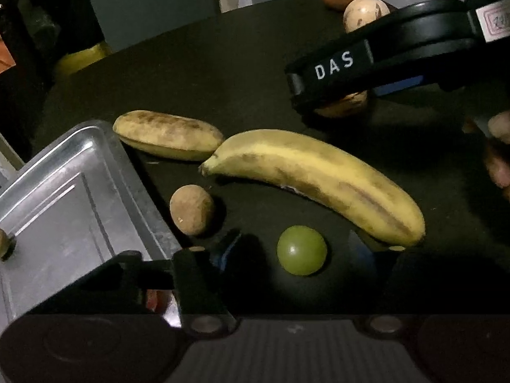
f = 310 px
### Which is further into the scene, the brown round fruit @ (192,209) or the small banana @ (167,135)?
the small banana

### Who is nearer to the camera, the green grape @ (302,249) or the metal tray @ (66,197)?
the green grape

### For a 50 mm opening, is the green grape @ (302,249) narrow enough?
yes

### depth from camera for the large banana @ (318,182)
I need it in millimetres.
164 mm

